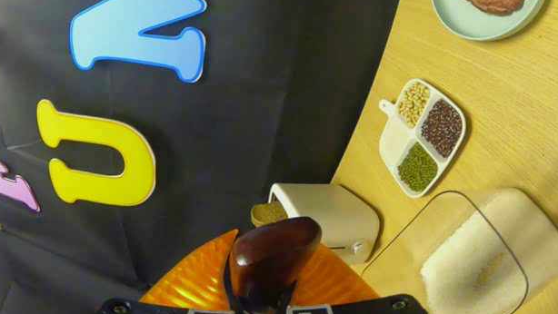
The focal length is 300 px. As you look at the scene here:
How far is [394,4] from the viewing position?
1.420ft

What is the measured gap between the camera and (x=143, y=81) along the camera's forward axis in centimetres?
48.8

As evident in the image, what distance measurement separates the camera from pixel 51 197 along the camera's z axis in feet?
2.163

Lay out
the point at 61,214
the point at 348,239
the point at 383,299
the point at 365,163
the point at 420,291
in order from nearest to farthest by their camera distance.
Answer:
1. the point at 383,299
2. the point at 420,291
3. the point at 348,239
4. the point at 365,163
5. the point at 61,214

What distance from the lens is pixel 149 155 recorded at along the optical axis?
58.5 centimetres

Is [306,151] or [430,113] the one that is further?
[306,151]

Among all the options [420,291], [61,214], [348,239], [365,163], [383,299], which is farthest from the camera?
[61,214]

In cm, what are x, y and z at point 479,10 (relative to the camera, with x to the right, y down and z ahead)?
(24.2, -17.7, 24.0)

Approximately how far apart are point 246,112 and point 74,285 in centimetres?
92.8

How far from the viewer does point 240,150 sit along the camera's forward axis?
1.942ft

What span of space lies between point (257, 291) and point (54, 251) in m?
0.994

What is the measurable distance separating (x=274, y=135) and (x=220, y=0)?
30.8 cm

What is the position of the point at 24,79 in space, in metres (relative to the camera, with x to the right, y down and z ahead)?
(-0.581, -0.168, 0.454)

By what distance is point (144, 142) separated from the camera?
0.566 m

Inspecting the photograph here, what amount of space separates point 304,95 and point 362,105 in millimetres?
120

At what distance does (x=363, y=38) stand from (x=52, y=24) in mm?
621

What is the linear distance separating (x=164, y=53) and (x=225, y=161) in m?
0.280

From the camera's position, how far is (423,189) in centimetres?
36.2

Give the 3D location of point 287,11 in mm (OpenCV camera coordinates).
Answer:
(18, -274, 431)

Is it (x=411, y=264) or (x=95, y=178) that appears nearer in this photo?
(x=411, y=264)

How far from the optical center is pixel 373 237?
446mm

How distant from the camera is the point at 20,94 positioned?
474 mm

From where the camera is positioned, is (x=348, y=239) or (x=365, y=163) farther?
(x=365, y=163)
